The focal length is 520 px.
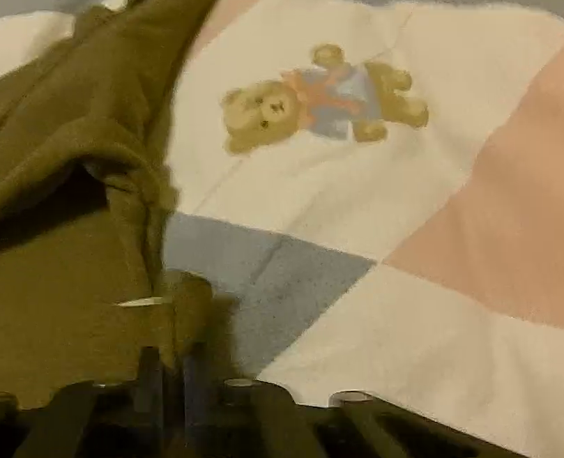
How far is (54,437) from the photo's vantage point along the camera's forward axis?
0.231 ft

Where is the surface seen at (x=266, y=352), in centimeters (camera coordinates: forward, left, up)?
(16.2, 0.4, -3.9)

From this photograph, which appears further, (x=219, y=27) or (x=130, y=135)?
(x=219, y=27)

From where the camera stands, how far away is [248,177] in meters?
0.183

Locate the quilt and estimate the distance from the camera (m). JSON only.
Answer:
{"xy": [521, 202], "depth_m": 0.160}

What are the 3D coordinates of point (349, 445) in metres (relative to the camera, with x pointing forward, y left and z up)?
(0.083, -0.013, -0.036)

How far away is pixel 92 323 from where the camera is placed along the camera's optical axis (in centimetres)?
16.7

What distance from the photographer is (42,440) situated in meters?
0.069

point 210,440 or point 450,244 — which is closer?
point 210,440

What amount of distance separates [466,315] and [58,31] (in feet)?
0.884

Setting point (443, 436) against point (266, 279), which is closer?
point (443, 436)

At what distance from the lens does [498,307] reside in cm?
15.6

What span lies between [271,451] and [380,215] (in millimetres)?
110

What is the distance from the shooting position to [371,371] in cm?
15.4

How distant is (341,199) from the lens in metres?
0.174

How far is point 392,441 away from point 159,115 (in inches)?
6.49

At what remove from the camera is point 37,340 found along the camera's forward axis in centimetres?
17.1

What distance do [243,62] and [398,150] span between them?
7.3cm

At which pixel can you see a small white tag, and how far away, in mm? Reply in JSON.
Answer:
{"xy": [141, 303], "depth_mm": 165}
